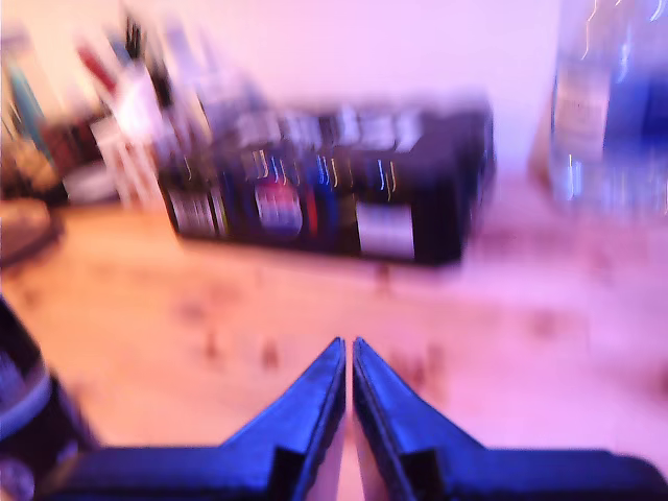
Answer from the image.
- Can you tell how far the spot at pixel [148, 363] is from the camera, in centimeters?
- about 44.5 cm
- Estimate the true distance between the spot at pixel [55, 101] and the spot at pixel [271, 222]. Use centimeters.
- about 63.2 cm
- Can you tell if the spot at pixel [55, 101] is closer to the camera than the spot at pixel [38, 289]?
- no
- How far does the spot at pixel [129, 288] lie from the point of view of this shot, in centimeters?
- about 55.9 cm
